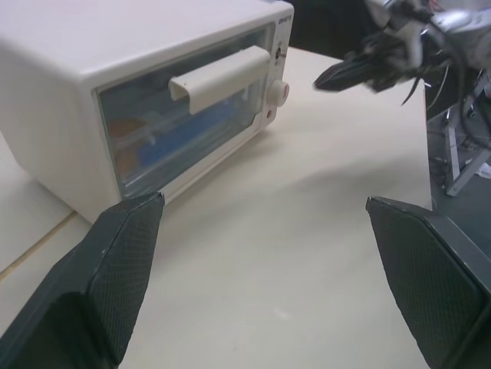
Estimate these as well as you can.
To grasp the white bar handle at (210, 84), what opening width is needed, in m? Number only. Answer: 0.032
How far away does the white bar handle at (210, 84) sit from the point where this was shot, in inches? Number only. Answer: 9.8
